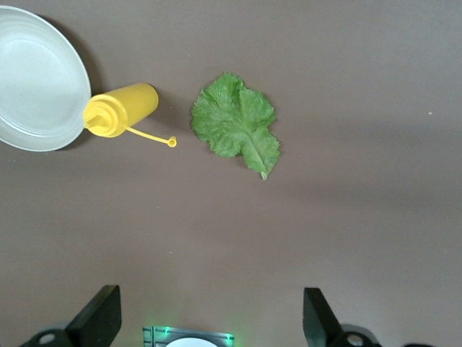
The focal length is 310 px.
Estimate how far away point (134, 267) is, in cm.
60.2
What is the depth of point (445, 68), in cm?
43.5
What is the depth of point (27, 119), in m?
0.483
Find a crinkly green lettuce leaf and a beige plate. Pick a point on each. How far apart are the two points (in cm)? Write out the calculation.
Crinkly green lettuce leaf: pixel (235, 123), depth ≈ 46.4 cm
Beige plate: pixel (23, 79), depth ≈ 46.1 cm
Difference in the image plane ≈ 32.2 cm
Depth difference = 46.4 − 46.1 = 0.3 cm
Distance = √(difference in the image plane² + depth difference²) = √(32.2² + 0.3²) = 32.2 cm
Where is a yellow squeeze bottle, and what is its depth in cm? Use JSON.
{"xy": [120, 109], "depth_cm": 33.7}
